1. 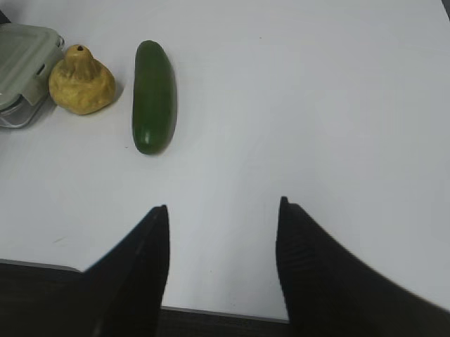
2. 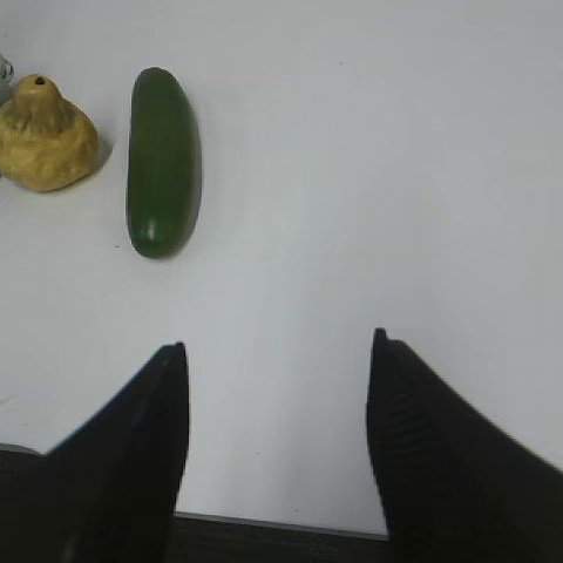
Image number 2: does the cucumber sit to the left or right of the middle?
Left
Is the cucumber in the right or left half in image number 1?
Left
